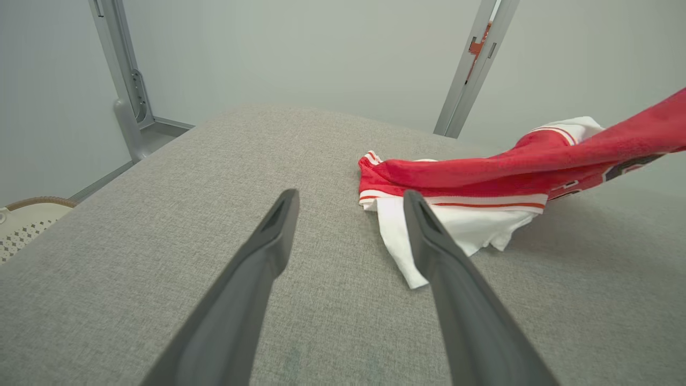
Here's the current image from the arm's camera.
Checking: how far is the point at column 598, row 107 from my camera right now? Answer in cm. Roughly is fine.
63
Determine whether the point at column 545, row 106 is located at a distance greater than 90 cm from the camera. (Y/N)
N
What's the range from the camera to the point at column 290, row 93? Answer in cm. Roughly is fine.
78
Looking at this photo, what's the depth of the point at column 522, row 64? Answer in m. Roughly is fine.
0.62
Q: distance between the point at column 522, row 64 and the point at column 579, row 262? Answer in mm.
565
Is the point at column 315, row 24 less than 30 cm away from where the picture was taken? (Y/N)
N
